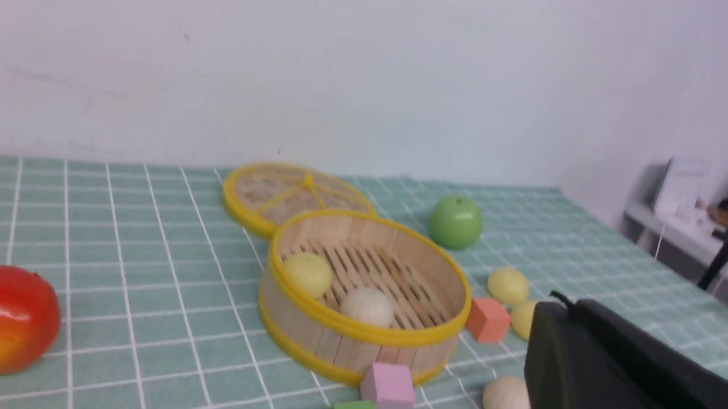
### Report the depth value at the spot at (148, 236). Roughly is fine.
about 58 centimeters

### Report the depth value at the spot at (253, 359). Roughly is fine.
about 46 centimeters

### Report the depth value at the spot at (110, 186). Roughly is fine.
about 65 centimeters

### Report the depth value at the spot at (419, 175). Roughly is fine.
about 98 centimeters

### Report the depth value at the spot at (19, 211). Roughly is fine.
about 55 centimeters

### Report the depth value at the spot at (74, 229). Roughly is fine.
about 55 centimeters

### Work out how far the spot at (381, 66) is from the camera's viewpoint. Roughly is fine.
about 82 centimeters

